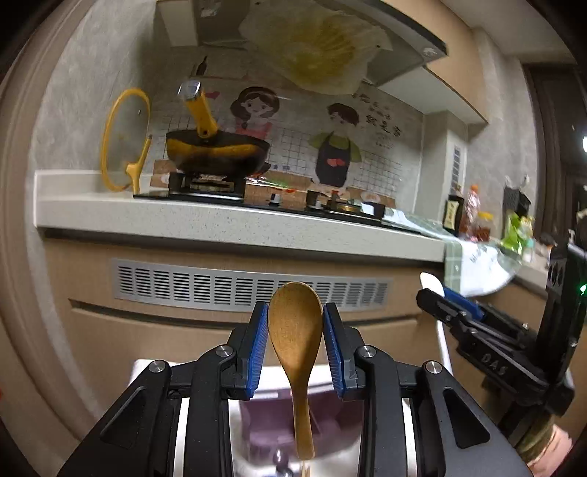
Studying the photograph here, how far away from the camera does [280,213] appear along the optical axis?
346 mm

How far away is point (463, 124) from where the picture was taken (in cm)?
85.0

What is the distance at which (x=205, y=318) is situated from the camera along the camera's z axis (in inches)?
15.00

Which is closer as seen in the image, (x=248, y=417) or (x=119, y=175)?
(x=248, y=417)

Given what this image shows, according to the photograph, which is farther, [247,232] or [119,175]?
[119,175]

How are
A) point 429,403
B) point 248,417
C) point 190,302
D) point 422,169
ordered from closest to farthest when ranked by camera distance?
point 429,403, point 248,417, point 190,302, point 422,169

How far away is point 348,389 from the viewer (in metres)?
0.065

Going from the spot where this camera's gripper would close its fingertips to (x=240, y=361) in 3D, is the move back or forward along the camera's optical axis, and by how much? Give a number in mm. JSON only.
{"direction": "back", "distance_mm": 58}

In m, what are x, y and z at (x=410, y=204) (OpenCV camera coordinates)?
(0.641, -0.236, 1.105)

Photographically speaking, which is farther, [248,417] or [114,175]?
[114,175]

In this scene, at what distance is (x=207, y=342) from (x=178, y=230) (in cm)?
23.0

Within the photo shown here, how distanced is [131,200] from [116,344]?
0.315 metres

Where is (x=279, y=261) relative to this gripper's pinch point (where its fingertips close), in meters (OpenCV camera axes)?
(-0.025, -0.012, 0.261)

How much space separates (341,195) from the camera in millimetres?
990

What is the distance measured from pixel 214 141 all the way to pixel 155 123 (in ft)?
1.764

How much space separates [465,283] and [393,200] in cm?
67.1

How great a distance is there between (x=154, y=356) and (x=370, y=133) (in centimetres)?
117.0

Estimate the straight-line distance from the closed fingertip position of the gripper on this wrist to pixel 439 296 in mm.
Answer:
124

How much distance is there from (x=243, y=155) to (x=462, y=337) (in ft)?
1.726

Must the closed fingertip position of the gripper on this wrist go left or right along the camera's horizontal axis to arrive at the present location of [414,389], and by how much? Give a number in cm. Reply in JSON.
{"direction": "right", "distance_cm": 4.4}

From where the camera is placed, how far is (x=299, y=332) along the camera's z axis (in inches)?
4.33

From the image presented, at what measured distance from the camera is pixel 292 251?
0.393 meters

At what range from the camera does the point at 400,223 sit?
996mm

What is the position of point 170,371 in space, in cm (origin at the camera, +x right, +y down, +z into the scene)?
(-4.6, 4.6, 6.6)

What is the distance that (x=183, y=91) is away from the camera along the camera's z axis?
23.9 cm

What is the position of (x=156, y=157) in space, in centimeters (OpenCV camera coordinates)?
(-55.3, -36.2, 73.3)

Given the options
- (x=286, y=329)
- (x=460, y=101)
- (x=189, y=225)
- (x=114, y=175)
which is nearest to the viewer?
(x=286, y=329)
